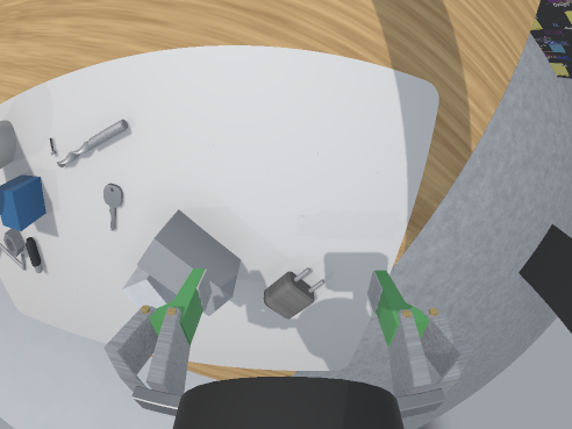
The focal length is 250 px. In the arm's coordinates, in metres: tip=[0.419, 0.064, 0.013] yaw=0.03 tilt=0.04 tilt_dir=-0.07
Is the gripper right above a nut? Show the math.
Nut: pixel (16, 241)
Going straight down, the gripper lands at: (286, 225)
Gap right in the image ≈ -0.350 m
Gap up in the image ≈ -0.001 m
Image right, in the arm's axes = (cos(yaw), sin(yaw)) = (cos(0.03), sin(0.03)) = (1.000, 0.030)
Image up, in the arm's axes = (-sin(yaw), cos(yaw)) = (-0.030, 1.000)
Move = gap right × image right + gap up × image up = -0.350 × (1.000, 0.030) + (-0.001) × (-0.030, 1.000) = (-0.350, -0.011) m
Goal = tip + move = (0.419, 0.064) + (-0.350, -0.011) = (0.069, 0.053) m
Distance to move = √((-0.350)² + (-0.011)²) = 0.350 m
Lined up (within 0.02 m)? 0.350 ≥ 0.02, so no
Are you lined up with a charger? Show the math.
Charger: pixel (291, 294)
Going straight down, the gripper lands at: (286, 225)
Gap right in the image ≈ 0.003 m
Gap up in the image ≈ -0.055 m
Image right, in the arm's axes = (cos(yaw), sin(yaw)) = (cos(0.03), sin(0.03)) = (1.000, 0.030)
Image up, in the arm's axes = (-sin(yaw), cos(yaw)) = (-0.030, 1.000)
Move = gap right × image right + gap up × image up = 0.003 × (1.000, 0.030) + (-0.055) × (-0.030, 1.000) = (0.005, -0.055) m
Goal = tip + move = (0.419, 0.064) + (0.005, -0.055) = (0.424, 0.009) m
Distance to move = √(0.005² + (-0.055)²) = 0.055 m
Lined up (within 0.02 m)? 0.055 ≥ 0.02, so no
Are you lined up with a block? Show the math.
Block: pixel (187, 254)
Going straight down, the gripper lands at: (286, 225)
Gap right in the image ≈ -0.071 m
Gap up in the image ≈ -0.001 m
Image right, in the arm's axes = (cos(yaw), sin(yaw)) = (cos(0.03), sin(0.03)) = (1.000, 0.030)
Image up, in the arm's axes = (-sin(yaw), cos(yaw)) = (-0.030, 1.000)
Move = gap right × image right + gap up × image up = -0.071 × (1.000, 0.030) + (-0.001) × (-0.030, 1.000) = (-0.071, -0.003) m
Goal = tip + move = (0.419, 0.064) + (-0.071, -0.003) = (0.348, 0.061) m
Distance to move = √((-0.071)² + (-0.003)²) = 0.071 m
Lined up (within 0.02 m)? 0.071 ≥ 0.02, so no
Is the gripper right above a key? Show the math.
Key: pixel (113, 201)
Going straight down, the gripper lands at: (286, 225)
Gap right in the image ≈ -0.153 m
Gap up in the image ≈ 0.030 m
Image right, in the arm's axes = (cos(yaw), sin(yaw)) = (cos(0.03), sin(0.03)) = (1.000, 0.030)
Image up, in the arm's axes = (-sin(yaw), cos(yaw)) = (-0.030, 1.000)
Move = gap right × image right + gap up × image up = -0.153 × (1.000, 0.030) + 0.030 × (-0.030, 1.000) = (-0.154, 0.025) m
Goal = tip + move = (0.419, 0.064) + (-0.154, 0.025) = (0.265, 0.089) m
Distance to move = √((-0.154)² + 0.025²) = 0.156 m
Lined up (within 0.02 m)? 0.156 ≥ 0.02, so no
